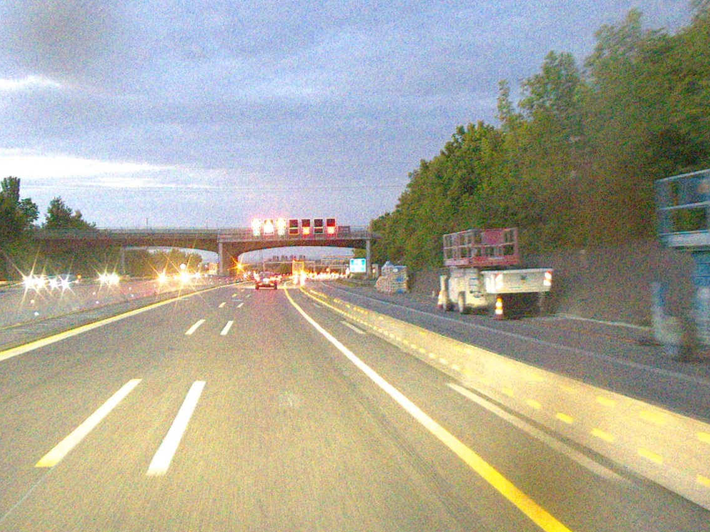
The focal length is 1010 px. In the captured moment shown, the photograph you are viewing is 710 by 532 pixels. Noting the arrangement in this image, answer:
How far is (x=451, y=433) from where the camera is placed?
32.0 feet

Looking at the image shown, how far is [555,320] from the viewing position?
1220 inches

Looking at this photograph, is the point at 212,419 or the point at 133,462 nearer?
the point at 133,462

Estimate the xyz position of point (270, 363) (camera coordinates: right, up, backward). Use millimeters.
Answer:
(-1424, -1569, -16932)

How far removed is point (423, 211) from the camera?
75797mm

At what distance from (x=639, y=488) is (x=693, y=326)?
1138 centimetres

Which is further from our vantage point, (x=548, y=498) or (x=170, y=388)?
(x=170, y=388)

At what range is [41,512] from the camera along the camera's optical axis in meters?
6.29

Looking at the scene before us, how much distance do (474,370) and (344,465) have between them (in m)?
5.86

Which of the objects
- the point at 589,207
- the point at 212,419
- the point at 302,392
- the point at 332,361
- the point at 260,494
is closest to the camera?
the point at 260,494

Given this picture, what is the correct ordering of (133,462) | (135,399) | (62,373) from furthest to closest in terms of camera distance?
(62,373) > (135,399) > (133,462)

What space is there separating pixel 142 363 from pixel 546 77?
38.2m

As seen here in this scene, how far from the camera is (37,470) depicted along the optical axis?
7.61 m

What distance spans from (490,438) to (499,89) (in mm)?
46654

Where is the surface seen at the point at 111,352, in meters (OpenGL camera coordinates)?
(-4.59, -1.56, -18.77)

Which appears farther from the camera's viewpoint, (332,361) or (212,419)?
(332,361)

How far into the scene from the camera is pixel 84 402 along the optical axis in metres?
11.7

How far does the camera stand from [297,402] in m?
12.0

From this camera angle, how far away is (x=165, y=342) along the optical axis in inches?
852

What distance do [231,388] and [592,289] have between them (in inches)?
809

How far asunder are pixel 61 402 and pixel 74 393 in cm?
83

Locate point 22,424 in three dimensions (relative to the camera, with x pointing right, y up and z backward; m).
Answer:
(-3.32, -1.52, -9.88)

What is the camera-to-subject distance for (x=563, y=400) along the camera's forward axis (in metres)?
9.90
